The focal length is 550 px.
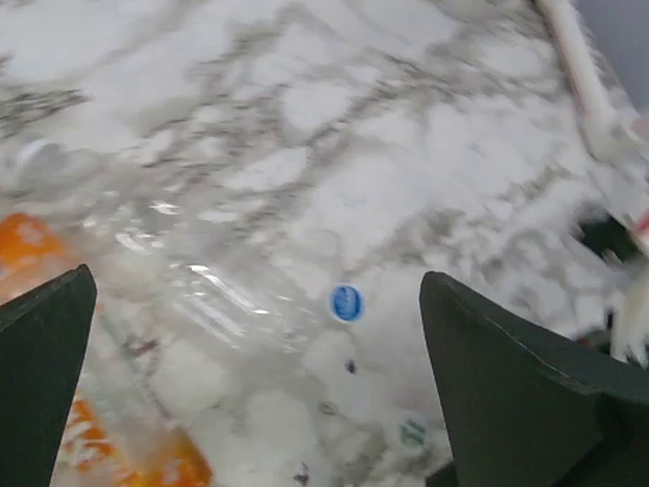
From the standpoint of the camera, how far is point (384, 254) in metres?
0.428

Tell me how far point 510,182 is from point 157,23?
1.086ft

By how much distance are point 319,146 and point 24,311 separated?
0.339m

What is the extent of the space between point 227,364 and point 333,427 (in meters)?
0.083

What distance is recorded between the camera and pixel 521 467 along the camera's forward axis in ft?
0.307

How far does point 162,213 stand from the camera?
36.1cm

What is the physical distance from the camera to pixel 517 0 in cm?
59.5

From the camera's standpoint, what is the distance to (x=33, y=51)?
35.2 centimetres

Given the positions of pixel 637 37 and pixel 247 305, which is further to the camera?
pixel 637 37

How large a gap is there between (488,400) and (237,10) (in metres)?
0.405

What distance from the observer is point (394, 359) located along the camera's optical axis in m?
0.407

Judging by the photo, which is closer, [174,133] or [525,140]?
[174,133]

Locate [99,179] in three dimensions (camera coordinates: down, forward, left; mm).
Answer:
(-41, 348, 147)

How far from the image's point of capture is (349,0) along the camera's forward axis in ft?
1.607

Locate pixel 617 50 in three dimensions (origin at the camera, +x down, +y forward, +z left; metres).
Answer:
(-0.227, 0.661, -0.343)

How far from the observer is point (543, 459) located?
0.086 metres

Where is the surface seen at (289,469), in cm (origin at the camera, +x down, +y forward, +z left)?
(14.1, 35.3, 2.2)

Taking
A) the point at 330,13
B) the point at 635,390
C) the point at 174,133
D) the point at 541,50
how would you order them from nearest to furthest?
the point at 635,390
the point at 174,133
the point at 330,13
the point at 541,50

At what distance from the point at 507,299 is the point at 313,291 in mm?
174

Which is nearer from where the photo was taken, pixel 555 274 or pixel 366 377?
pixel 366 377

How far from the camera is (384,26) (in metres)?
0.499

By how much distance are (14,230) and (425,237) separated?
0.983ft

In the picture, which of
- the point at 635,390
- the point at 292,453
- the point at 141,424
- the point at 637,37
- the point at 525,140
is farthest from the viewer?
the point at 637,37
